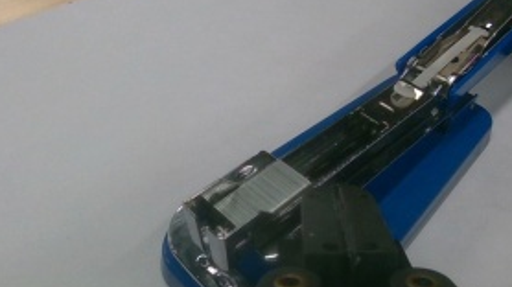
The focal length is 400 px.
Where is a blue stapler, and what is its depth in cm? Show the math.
Location: (398, 144)
Edges: (354, 102), (431, 212)
Apparent size = √((431 - 354)² + (212 - 102)²) = 134 px
Actual size ≈ 4.4 cm
Distance = focal length · actual size / apparent size = 400 · 4.4 / 134 = 13.1 cm
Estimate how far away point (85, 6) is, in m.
0.23
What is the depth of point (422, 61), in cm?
14.4
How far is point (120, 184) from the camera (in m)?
0.15
